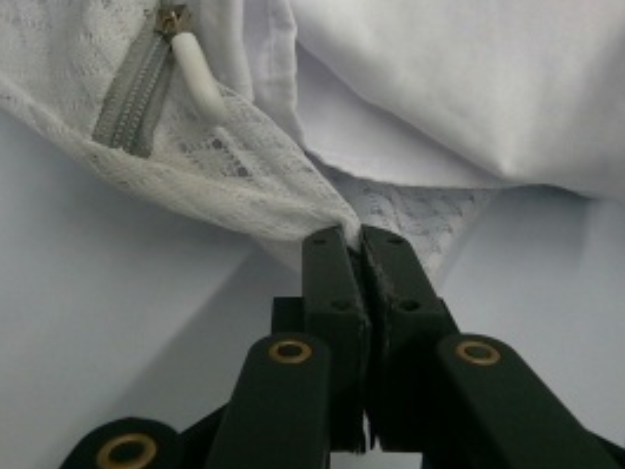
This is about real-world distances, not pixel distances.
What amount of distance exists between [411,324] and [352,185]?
0.056m

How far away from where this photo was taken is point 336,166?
0.114m

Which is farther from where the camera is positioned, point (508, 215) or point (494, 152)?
point (508, 215)

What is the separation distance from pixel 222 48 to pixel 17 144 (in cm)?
6.8

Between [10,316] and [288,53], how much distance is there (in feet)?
0.272

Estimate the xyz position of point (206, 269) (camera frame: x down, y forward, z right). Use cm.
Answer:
(0.8, 11.8, -2.4)

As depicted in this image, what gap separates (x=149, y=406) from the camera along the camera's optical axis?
0.110 m

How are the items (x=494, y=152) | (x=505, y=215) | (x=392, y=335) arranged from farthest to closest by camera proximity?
(x=505, y=215) → (x=494, y=152) → (x=392, y=335)

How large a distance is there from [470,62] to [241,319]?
77 mm

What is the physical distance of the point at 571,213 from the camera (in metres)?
0.161

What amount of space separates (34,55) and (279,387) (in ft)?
0.287

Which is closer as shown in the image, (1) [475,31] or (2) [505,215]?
(1) [475,31]

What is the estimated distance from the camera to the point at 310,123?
114 mm

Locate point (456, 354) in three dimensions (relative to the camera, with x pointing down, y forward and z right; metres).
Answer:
(0.016, 0.067, 0.019)

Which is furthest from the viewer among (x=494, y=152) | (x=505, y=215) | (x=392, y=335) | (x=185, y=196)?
(x=505, y=215)

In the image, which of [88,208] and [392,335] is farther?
[88,208]

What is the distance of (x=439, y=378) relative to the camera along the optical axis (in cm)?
6.6

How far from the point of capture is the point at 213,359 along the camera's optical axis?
0.117 m

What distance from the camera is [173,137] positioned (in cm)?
10.0

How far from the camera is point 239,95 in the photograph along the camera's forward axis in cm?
9.7

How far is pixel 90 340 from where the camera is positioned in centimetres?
11.3

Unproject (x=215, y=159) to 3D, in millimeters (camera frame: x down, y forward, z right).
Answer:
(-15, 99, -19)

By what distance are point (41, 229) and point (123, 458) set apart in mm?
86
